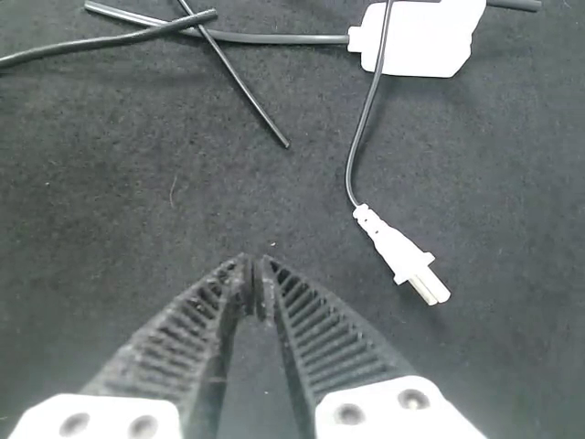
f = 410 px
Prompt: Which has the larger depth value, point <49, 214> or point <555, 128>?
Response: Point <555, 128> is deeper.

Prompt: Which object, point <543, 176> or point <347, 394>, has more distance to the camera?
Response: Point <543, 176> is further.

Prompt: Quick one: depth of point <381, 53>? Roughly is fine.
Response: The depth is 0.19 m.

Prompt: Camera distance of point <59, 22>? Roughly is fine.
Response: Roughly 0.20 m.

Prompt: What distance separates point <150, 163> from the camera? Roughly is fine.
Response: Maybe 0.19 m.

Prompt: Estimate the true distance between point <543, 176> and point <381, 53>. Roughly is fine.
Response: About 0.10 m apart.

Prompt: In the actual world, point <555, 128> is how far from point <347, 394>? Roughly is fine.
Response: About 0.20 m, straight-line.

